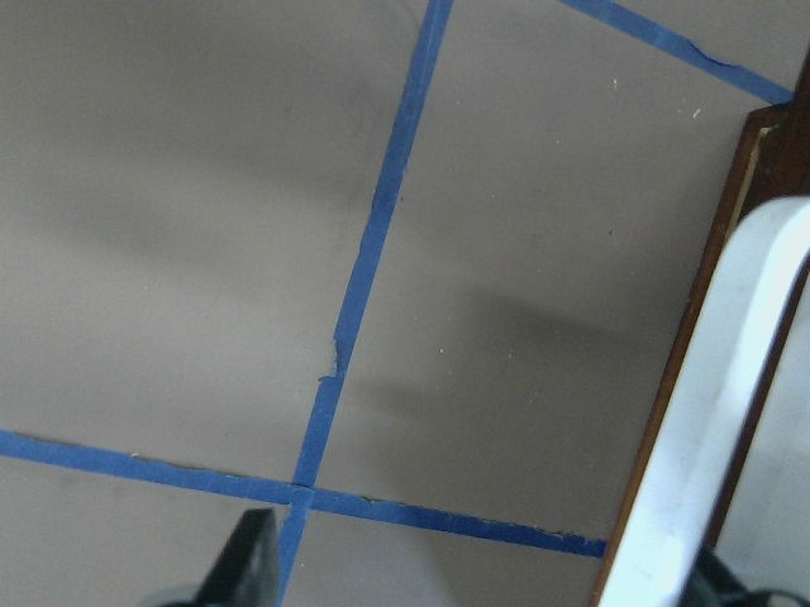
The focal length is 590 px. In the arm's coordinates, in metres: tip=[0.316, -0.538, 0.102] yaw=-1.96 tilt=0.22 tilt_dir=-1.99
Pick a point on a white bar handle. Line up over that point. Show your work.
White bar handle: at (710, 417)
Going straight down, the gripper lands at: (384, 413)
Offset right in the picture ≈ 0.062 m
Offset up in the picture ≈ 0.030 m
Picture right, in the arm's axes = (cos(yaw), sin(yaw)) = (cos(-1.96), sin(-1.96)) = (-0.379, -0.925)
Picture up, in the arm's axes = (-sin(yaw), cos(yaw)) = (0.925, -0.379)
Move = offset right × picture right + offset up × picture up = 0.062 × (-0.379, -0.925) + 0.030 × (0.925, -0.379) = (0.004, -0.069) m
Goal = tip + move = (0.316, -0.538) + (0.004, -0.069) = (0.320, -0.607) m
Length of the move = √(0.004² + (-0.069)²) = 0.069 m
Already lined up (within 0.02 m)? 0.069 ≥ 0.02, so no
